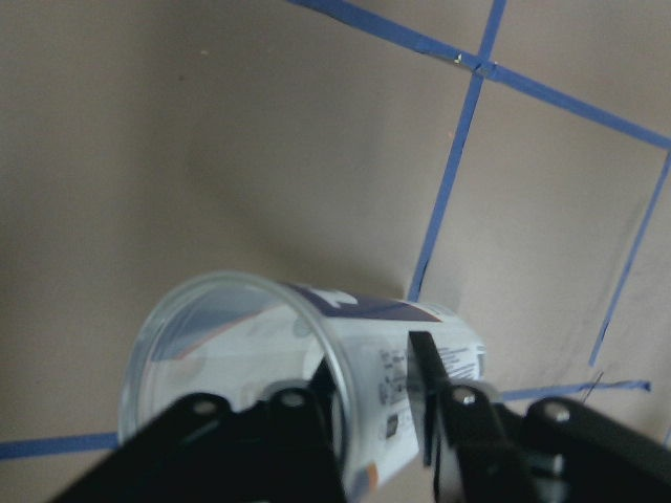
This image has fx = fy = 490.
Question: Which one is more in the foreground, the point at (177, 459) or the point at (532, 177)? Use a full sentence.
Answer: Comparing how far the point at (177, 459) and the point at (532, 177) are from the camera, the nearer is the point at (177, 459).

Question: Which one is more in the foreground, the point at (305, 368) or the point at (532, 301)? Use a full sentence.
Answer: Comparing how far the point at (305, 368) and the point at (532, 301) are from the camera, the nearer is the point at (305, 368).

Question: Which one is more in the foreground, the point at (607, 475) or the point at (449, 103)? Use a full sentence.
Answer: Comparing how far the point at (607, 475) and the point at (449, 103) are from the camera, the nearer is the point at (607, 475).

